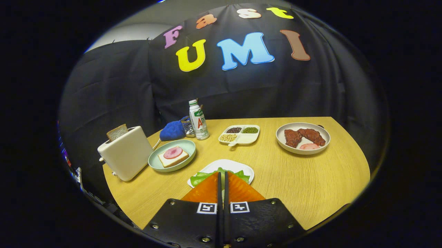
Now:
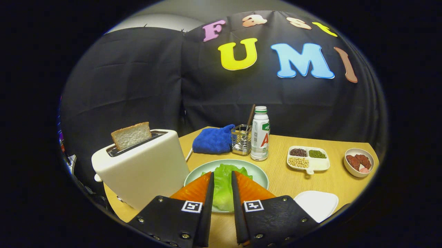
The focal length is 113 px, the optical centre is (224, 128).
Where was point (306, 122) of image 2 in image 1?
[253, 105]
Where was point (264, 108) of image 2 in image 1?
[194, 100]
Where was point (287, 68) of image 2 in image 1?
[229, 61]
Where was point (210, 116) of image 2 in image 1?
[178, 113]
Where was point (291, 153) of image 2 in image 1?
[227, 131]
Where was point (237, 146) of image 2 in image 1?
[188, 131]
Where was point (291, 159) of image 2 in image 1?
[222, 136]
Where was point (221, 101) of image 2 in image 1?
[183, 99]
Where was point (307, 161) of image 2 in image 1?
[235, 136]
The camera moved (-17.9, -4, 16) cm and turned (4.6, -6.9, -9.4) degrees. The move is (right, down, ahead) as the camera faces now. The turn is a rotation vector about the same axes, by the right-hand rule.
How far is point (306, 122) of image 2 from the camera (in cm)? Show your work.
Same point in image 1: (253, 105)
Lens distortion: too large to triangulate
Depth by eye ≈ 53.8 cm
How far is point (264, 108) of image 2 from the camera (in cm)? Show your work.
Same point in image 1: (194, 100)
Lens distortion: too large to triangulate
Depth by eye ≈ 33.4 cm
